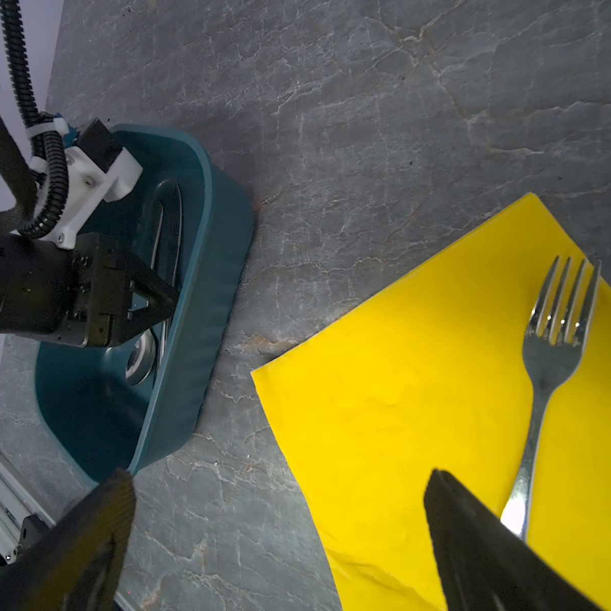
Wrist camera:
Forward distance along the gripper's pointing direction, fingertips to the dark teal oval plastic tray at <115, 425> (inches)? ~6.7 inches
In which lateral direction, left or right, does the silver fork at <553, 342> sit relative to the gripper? right
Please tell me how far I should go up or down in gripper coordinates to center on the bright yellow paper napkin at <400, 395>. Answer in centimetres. 5.3 centimetres down
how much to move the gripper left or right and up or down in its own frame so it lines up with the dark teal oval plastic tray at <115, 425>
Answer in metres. 0.146 metres left / 0.154 metres down
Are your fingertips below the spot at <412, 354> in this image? yes
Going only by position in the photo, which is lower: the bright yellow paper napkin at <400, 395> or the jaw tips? the jaw tips
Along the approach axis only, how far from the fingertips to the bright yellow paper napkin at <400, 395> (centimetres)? ~9.3 centimetres
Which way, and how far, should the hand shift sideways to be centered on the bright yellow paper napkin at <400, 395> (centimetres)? 7.4 centimetres right
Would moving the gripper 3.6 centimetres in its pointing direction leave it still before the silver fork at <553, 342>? yes
